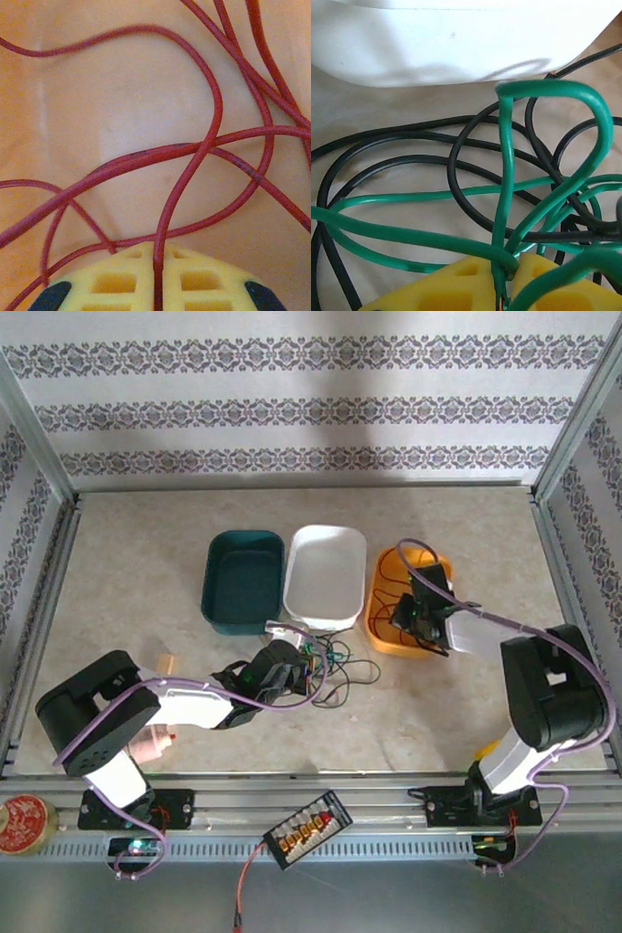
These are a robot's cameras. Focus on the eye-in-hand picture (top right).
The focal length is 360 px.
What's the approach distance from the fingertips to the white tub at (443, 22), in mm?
About 44 millimetres along the axis.

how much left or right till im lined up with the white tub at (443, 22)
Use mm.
I'd say 18 millimetres left.

